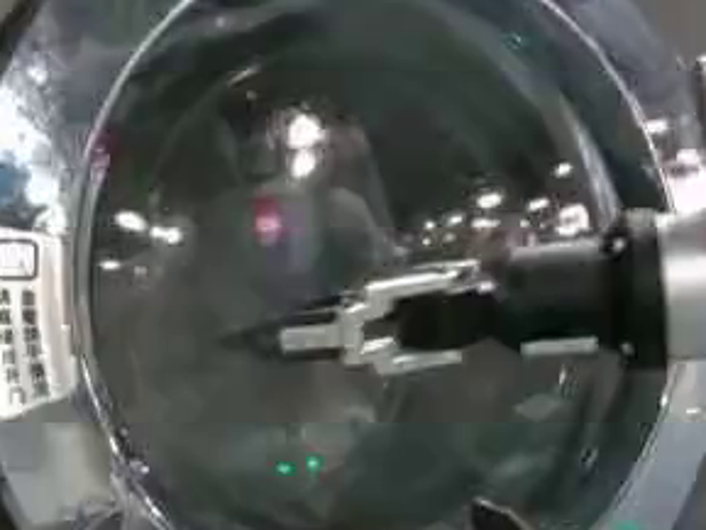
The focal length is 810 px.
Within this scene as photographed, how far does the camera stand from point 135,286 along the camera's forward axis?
1.787ft

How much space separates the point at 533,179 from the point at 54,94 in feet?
1.159

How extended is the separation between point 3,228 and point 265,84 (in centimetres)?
21.5

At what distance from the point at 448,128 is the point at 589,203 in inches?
4.68

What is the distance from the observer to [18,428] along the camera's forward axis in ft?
1.447

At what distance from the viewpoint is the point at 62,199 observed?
46.4cm

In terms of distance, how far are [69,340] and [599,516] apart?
38.5cm

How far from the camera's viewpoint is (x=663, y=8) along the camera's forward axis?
727 millimetres

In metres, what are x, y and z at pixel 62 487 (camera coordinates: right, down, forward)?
(-0.171, 0.131, 0.452)

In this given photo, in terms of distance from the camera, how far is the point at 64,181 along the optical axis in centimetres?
46.4

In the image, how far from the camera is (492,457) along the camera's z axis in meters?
0.616

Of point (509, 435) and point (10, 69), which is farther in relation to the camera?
point (509, 435)

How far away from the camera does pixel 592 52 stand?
1.989ft

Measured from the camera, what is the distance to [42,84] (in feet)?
1.502

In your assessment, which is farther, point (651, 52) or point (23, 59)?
point (651, 52)

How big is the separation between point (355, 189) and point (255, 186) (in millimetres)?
74

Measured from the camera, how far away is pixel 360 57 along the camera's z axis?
59.0 cm

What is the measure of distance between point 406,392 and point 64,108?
1.045ft

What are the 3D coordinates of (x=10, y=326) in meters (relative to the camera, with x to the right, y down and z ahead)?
(-0.197, 0.035, 0.446)

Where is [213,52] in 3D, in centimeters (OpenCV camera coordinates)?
(-9.3, -13.9, 53.9)
